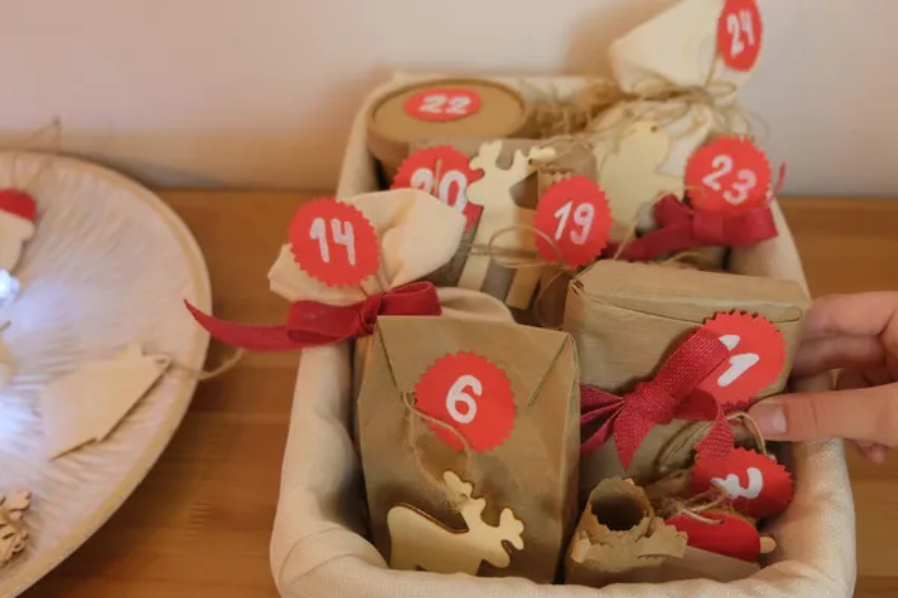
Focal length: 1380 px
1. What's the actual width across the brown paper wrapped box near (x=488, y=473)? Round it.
approximately 9 centimetres
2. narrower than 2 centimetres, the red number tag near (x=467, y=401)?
nope
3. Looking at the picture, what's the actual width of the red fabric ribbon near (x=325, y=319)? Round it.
approximately 2 centimetres
